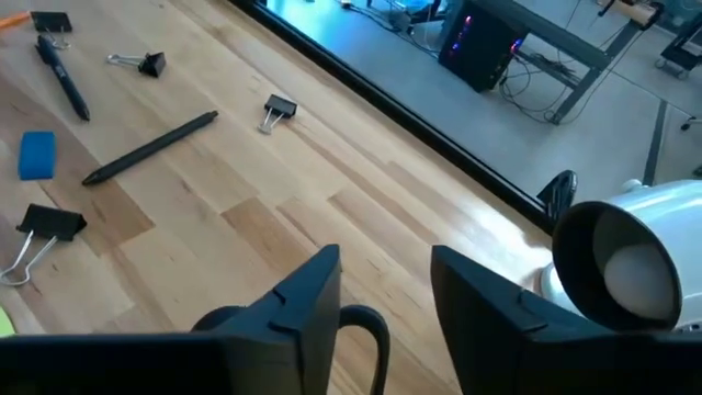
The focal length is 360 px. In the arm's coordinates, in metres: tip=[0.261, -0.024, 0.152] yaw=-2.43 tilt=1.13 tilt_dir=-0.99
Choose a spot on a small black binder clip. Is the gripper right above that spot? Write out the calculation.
Small black binder clip: pixel (149, 65)
Where the gripper would land: below the image
Error right in the image ≈ -0.212 m
Error up in the image ≈ 0.321 m
Image right, in the arm's axes = (cos(yaw), sin(yaw)) = (cos(-2.43), sin(-2.43)) = (-0.757, -0.653)
Image up, in the arm's axes = (-sin(yaw), cos(yaw)) = (0.653, -0.757)
Move = error right · image right + error up · image up = -0.212 · (-0.757, -0.653) + 0.321 · (0.653, -0.757) = (0.370, -0.105) m
New position = tip + move = (0.261, -0.024) + (0.370, -0.105) = (0.631, -0.129) m
Length of the move = √(0.370² + (-0.105)²) = 0.385 m
Lined up (within 0.02 m)? 0.385 ≥ 0.02, so no
